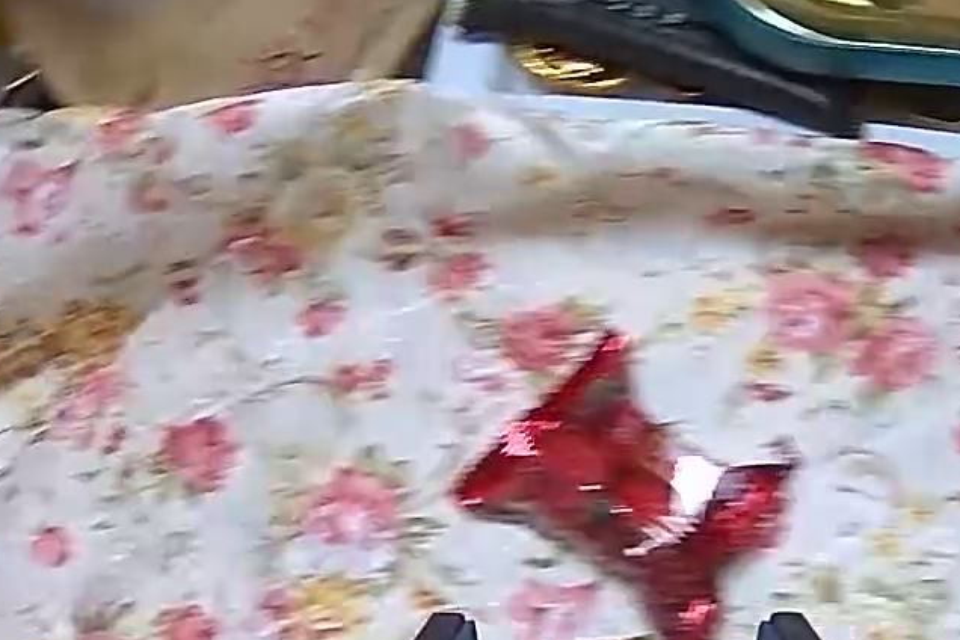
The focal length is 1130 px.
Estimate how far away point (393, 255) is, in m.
0.352
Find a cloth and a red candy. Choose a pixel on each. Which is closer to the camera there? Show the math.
Cloth: pixel (168, 391), depth ≈ 34.6 cm
Red candy: pixel (587, 465), depth ≈ 30.1 cm
Comparison: 30.1 < 34.6
Answer: red candy
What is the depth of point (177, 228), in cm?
32.0
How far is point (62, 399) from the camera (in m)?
0.345
